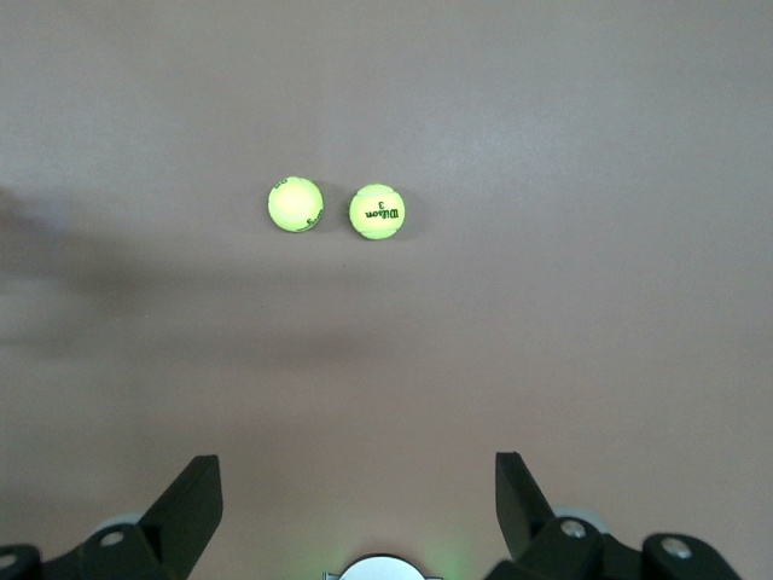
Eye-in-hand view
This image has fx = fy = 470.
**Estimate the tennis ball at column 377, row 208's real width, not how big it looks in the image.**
Around 66 mm.

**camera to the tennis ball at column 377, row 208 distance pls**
Around 557 mm.

